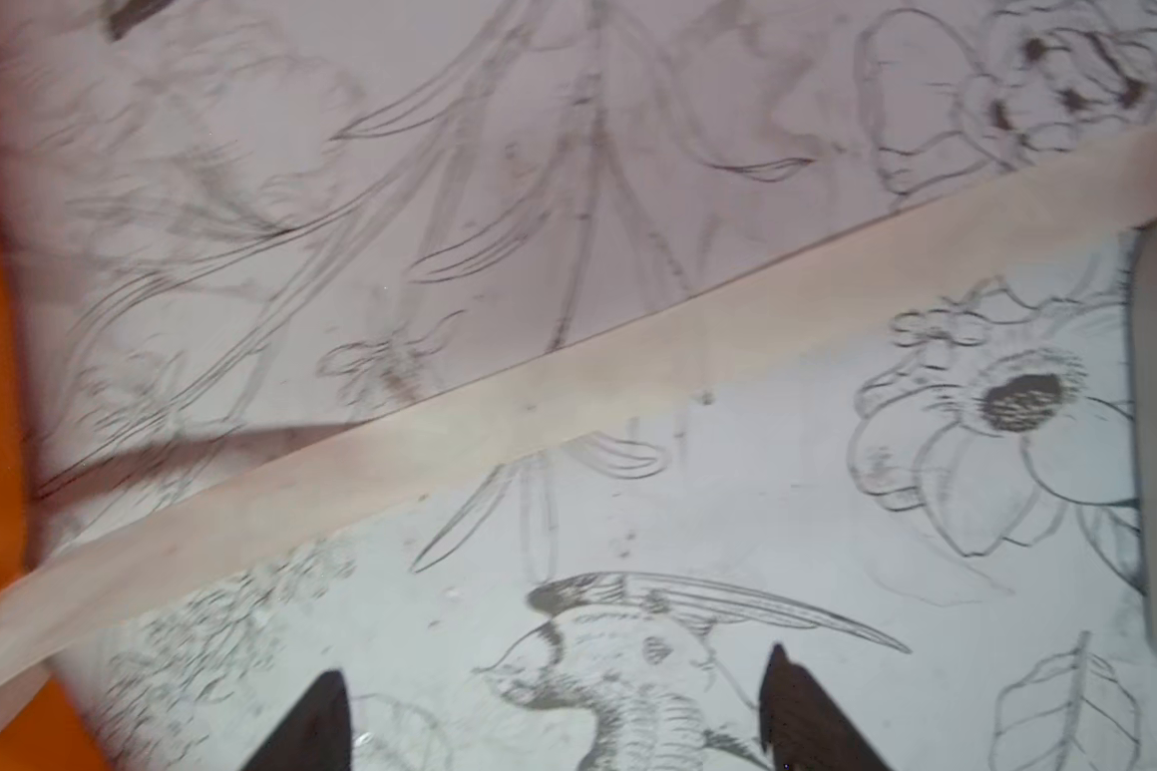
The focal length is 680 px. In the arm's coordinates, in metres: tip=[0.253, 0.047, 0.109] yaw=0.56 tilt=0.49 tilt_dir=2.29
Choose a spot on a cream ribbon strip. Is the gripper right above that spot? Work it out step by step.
Cream ribbon strip: pixel (818, 297)
Spot straight below the gripper: (581, 512)
Error right in the image ≈ 0.069 m
Error up in the image ≈ 0.059 m
Image right, in the arm's axes = (cos(yaw), sin(yaw)) = (cos(0.56), sin(0.56)) = (0.847, 0.531)
Image up, in the arm's axes = (-sin(yaw), cos(yaw)) = (-0.531, 0.847)
Move = error right × image right + error up × image up = 0.069 × (0.847, 0.531) + 0.059 × (-0.531, 0.847) = (0.027, 0.087) m
Target = tip + move = (0.253, 0.047) + (0.027, 0.087) = (0.280, 0.134) m
Length of the move = √(0.027² + 0.087²) = 0.091 m
Lined up (within 0.02 m)? 0.091 ≥ 0.02, so no
